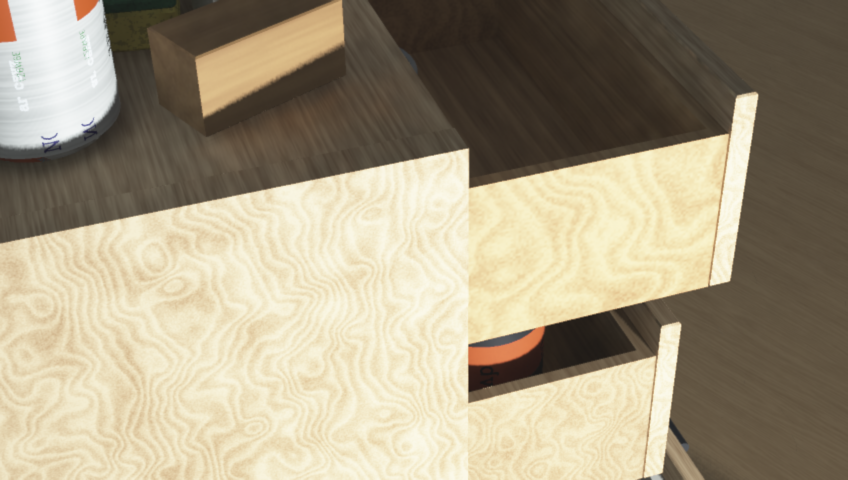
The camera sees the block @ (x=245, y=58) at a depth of fifty-nine centimetres.
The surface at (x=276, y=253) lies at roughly fifty-nine centimetres from the camera.
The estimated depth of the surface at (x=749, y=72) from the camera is three hundred thirty-three centimetres.
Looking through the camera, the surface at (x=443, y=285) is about sixty-three centimetres away.
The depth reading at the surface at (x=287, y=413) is sixty-four centimetres.
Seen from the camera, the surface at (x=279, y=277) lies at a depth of fifty-nine centimetres.
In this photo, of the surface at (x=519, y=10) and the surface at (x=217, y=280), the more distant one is the surface at (x=519, y=10).
